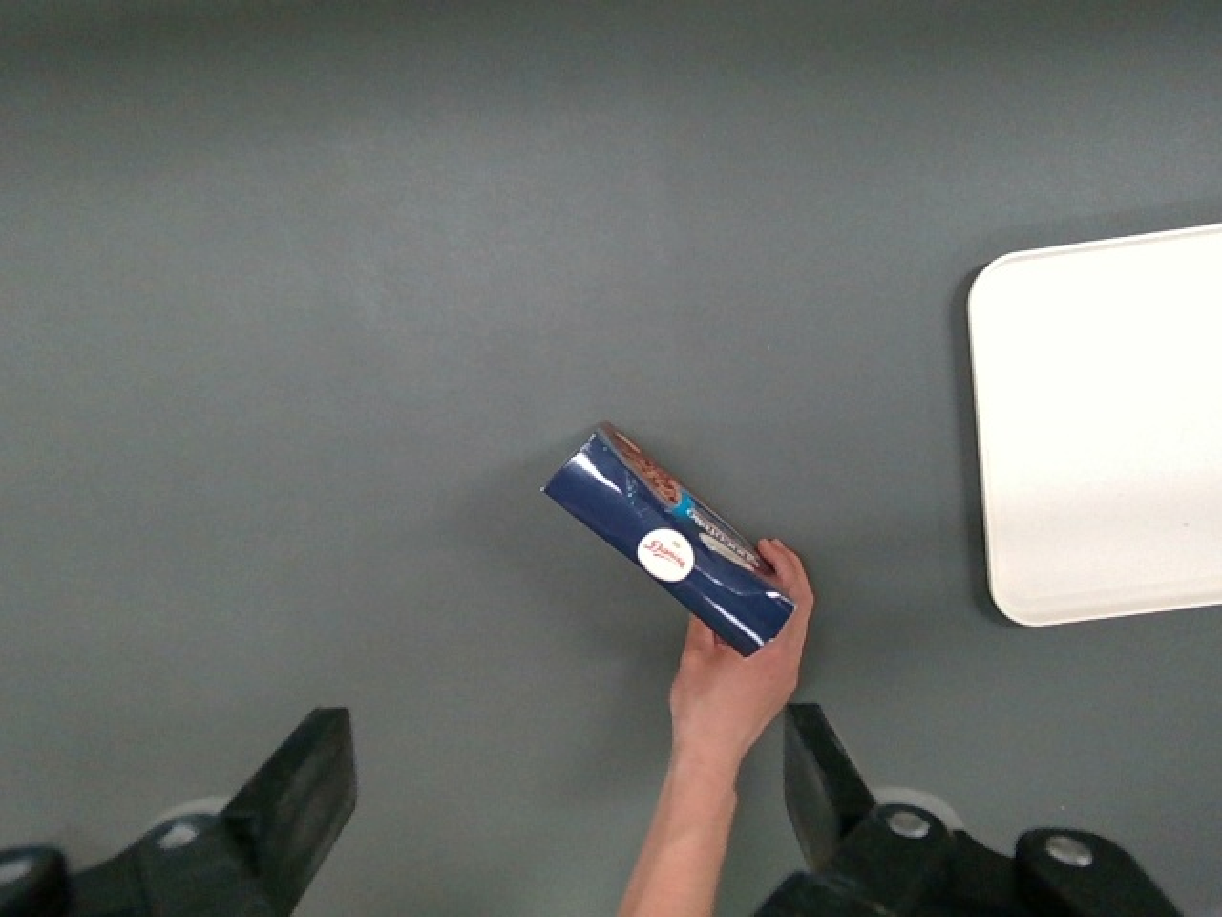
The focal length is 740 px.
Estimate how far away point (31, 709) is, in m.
0.52
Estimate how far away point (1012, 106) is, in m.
0.45
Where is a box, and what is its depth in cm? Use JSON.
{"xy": [634, 505], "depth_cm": 40.0}
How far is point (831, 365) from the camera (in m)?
0.47
